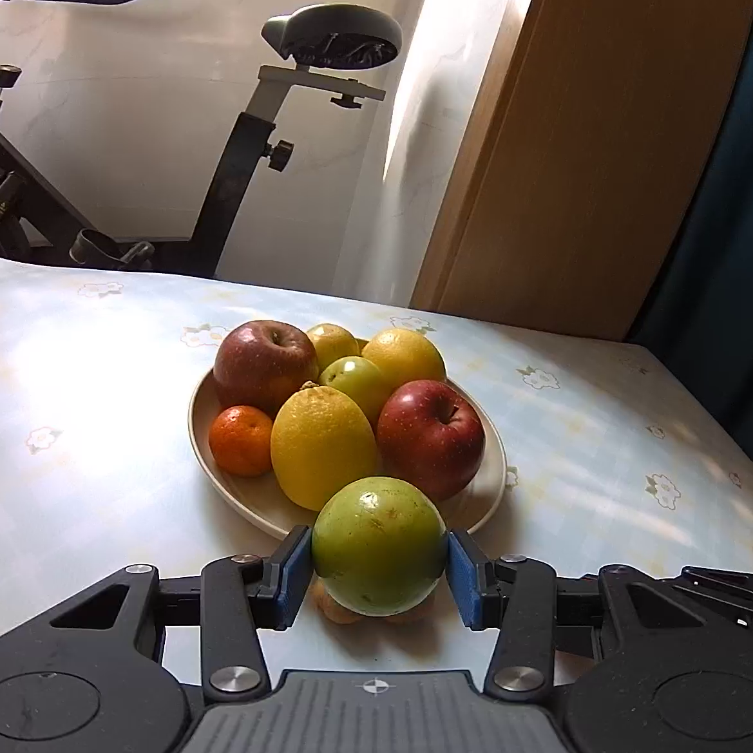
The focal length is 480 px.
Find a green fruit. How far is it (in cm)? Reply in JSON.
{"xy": [379, 544], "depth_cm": 12.6}
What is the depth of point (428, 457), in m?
0.249
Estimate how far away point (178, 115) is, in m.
0.791
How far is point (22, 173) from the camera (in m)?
0.556
